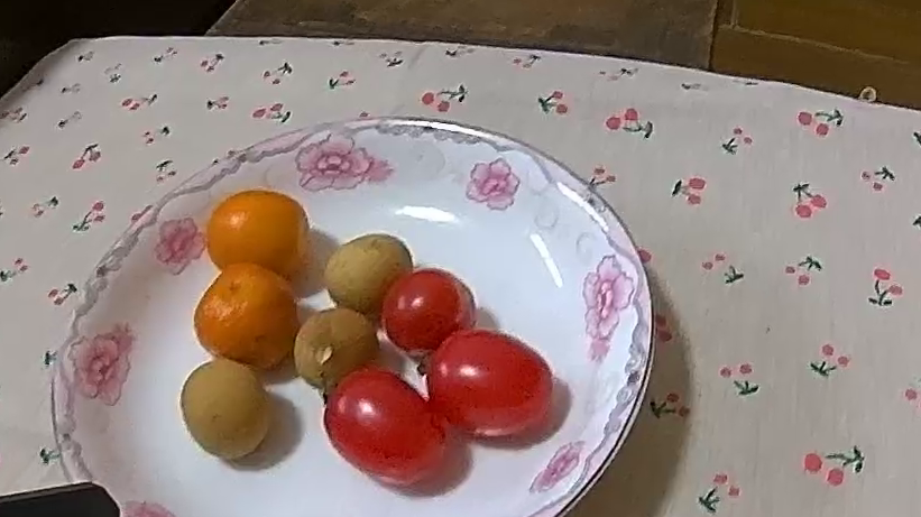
**Question:** Moving the white floral plate near [477, 205] toward the tangerine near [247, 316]: is that a move to the left or to the right in this view?
(A) right
(B) left
**Answer:** B

**Question:** Is the tomato near [384, 428] too wide to fit in a gripper that opens to 2.2 cm?
(A) No
(B) Yes
**Answer:** B

**Question:** In terms of width, is the tangerine larger than 8 cm?
(A) No
(B) Yes
**Answer:** A

